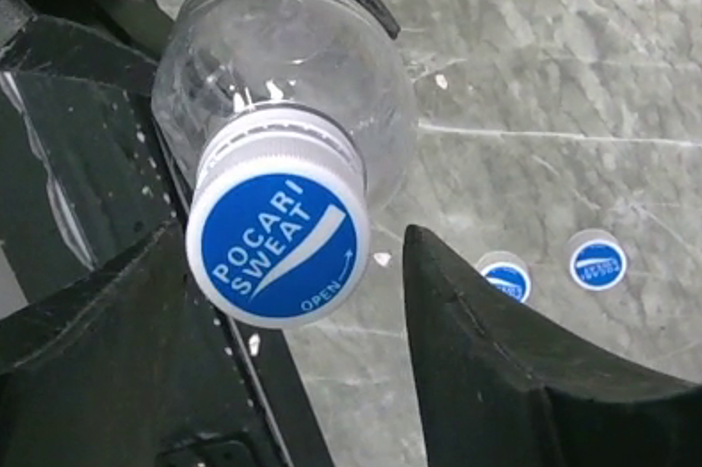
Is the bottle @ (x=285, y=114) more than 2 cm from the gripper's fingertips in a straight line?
Yes
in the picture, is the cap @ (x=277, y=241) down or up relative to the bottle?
Down
